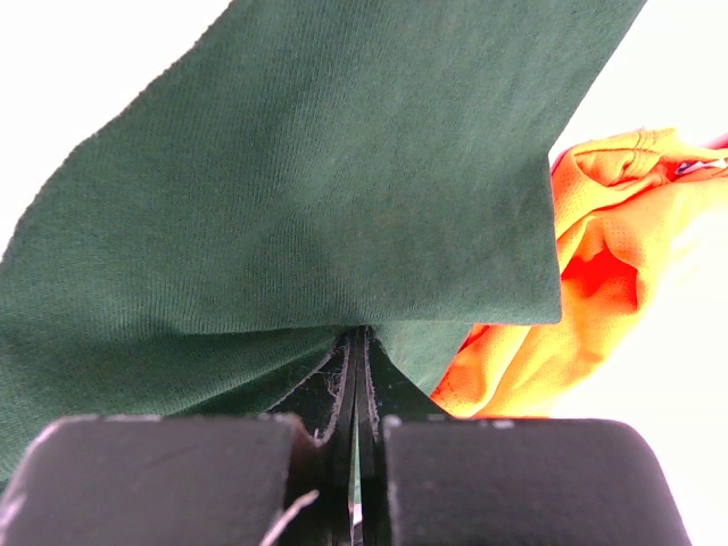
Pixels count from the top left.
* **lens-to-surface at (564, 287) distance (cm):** 19.3
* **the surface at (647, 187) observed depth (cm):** 17.9
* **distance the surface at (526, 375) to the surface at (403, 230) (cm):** 11.7
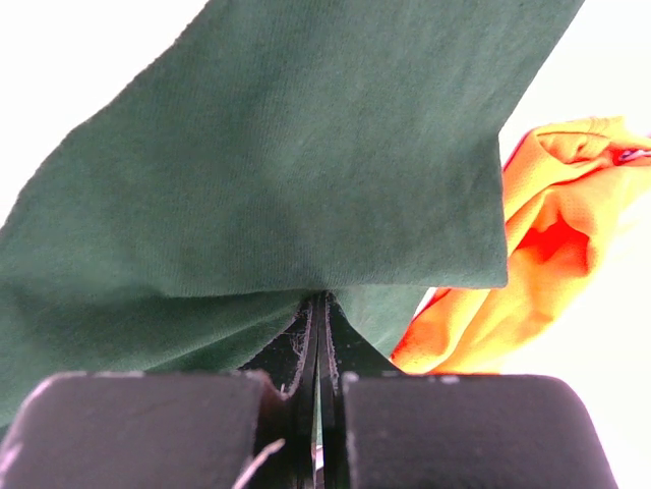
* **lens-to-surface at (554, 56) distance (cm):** 13.8
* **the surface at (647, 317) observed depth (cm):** 36.3
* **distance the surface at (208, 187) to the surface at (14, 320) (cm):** 5.2
